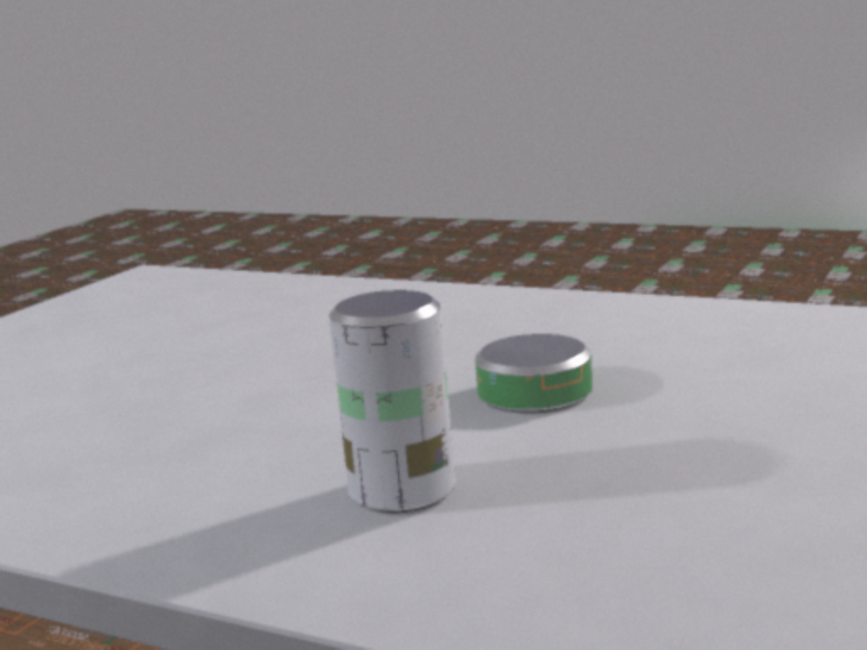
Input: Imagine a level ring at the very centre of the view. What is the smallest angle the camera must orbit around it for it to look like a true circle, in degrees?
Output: 73
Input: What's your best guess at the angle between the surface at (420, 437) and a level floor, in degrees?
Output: 90
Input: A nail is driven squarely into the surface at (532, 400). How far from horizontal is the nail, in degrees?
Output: 1
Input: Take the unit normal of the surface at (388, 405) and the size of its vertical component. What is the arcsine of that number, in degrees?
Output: 0
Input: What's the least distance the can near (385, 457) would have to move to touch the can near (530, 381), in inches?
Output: 4.2
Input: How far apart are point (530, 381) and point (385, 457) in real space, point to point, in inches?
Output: 6.9
